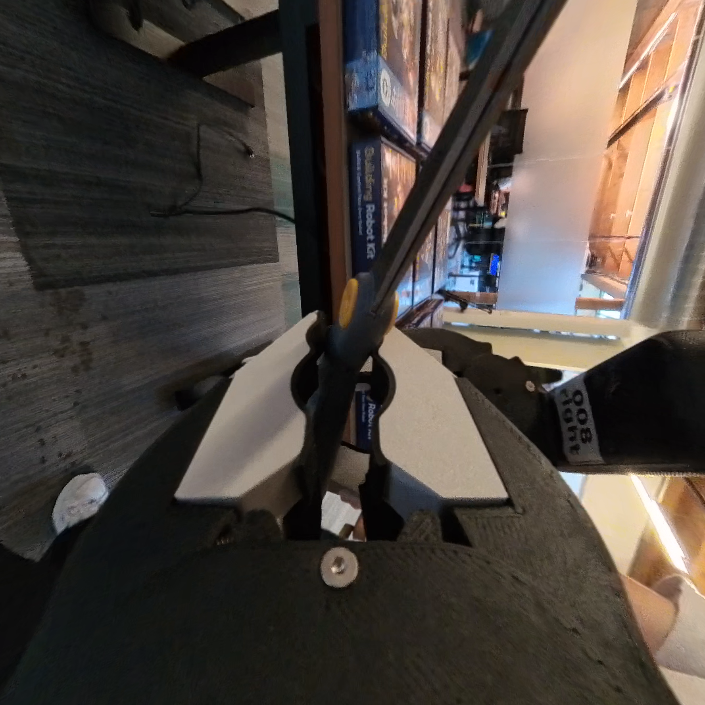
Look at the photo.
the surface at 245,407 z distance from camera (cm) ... 8.5
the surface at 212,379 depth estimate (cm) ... 118.2
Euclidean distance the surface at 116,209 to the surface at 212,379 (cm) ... 60.1
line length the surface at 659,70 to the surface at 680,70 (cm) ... 43.7
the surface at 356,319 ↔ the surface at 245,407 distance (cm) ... 4.1
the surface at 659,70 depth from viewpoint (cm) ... 388.9
